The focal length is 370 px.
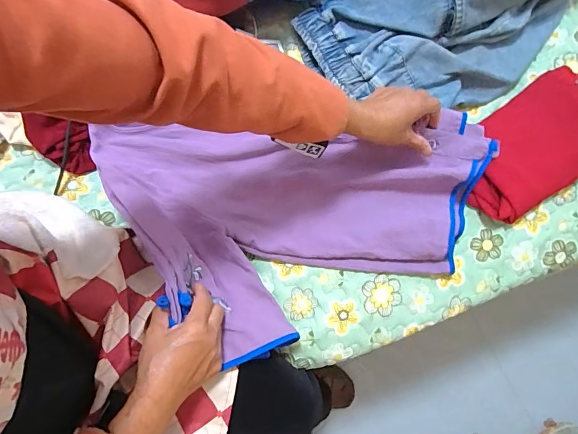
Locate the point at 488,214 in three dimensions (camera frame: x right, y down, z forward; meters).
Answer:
(0.275, -0.003, 0.514)

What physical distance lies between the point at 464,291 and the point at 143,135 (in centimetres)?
50.6

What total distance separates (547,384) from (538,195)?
0.651m

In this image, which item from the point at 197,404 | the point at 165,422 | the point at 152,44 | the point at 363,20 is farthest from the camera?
the point at 363,20

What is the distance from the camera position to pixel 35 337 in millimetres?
361

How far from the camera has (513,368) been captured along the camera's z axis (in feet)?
2.991

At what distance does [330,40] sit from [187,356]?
47.2 cm

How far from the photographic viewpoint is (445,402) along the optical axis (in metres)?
0.915

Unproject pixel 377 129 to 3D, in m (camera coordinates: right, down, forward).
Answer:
(0.105, -0.103, 0.442)

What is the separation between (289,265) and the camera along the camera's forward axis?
517mm

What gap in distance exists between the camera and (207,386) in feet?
1.366

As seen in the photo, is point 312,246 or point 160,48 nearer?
point 160,48

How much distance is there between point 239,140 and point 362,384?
743 millimetres

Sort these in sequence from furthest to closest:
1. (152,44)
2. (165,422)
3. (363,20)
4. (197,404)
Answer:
(363,20) → (197,404) → (165,422) → (152,44)

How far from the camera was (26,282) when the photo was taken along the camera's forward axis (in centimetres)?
36.7

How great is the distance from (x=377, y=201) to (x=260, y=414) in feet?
1.021

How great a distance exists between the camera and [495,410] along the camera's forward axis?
0.893 metres

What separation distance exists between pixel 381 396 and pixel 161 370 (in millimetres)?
772

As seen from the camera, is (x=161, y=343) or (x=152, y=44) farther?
(x=161, y=343)

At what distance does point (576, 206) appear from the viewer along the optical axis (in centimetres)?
53.7

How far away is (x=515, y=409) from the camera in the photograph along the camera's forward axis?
0.890 meters

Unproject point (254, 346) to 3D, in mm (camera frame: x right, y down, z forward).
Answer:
(-39, 148, 422)

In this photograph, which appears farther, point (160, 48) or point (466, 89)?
point (466, 89)
